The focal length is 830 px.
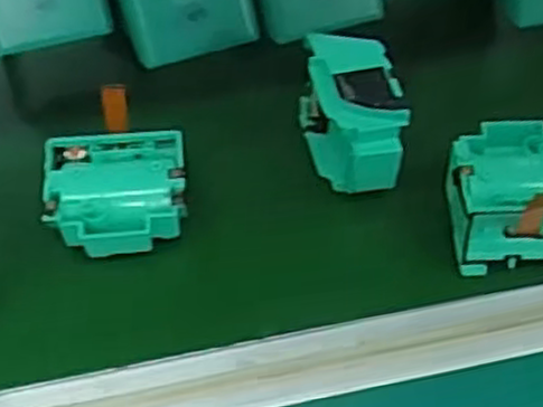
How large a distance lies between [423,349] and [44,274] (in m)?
0.21

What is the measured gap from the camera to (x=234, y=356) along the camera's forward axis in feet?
1.42

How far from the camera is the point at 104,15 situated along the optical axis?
0.53 meters

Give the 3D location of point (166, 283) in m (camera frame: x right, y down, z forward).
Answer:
(-0.060, 0.046, 0.477)

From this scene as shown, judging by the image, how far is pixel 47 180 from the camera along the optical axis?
0.45 m

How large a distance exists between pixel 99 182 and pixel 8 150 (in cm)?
10.7

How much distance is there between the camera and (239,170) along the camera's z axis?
0.51 meters

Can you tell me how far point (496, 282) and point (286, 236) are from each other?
4.81 inches

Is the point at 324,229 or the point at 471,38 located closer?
the point at 324,229

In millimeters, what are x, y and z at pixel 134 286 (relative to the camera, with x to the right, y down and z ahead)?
(-77, 47, 473)

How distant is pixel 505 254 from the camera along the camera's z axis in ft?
1.50

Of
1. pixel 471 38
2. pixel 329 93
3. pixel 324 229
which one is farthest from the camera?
pixel 471 38

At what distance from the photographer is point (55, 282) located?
467mm

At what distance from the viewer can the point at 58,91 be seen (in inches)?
21.51

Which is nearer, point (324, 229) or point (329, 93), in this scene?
point (329, 93)

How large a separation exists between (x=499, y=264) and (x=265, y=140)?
161 millimetres

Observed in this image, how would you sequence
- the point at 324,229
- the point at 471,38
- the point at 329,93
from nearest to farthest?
1. the point at 329,93
2. the point at 324,229
3. the point at 471,38

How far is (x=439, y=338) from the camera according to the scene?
0.44 m

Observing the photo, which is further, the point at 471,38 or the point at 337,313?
the point at 471,38

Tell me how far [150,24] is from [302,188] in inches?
5.41

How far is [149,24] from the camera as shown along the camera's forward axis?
1.679ft

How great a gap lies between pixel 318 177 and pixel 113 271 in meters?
0.13

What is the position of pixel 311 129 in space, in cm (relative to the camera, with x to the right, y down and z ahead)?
(2.5, -4.6, 51.2)
